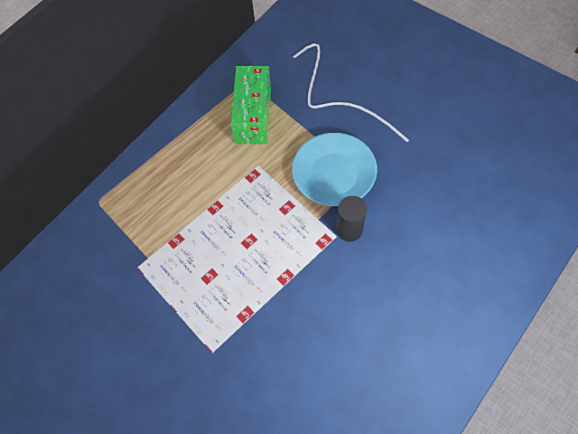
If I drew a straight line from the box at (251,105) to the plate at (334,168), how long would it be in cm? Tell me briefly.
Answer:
approx 19.7 centimeters
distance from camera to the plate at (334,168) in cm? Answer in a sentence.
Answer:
The camera is 101.8 centimeters from the plate at (334,168).
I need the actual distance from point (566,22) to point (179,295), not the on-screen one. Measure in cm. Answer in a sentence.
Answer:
It comes to 180.1 centimeters.
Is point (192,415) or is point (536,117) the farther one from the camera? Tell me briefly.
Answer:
Farther: point (536,117)
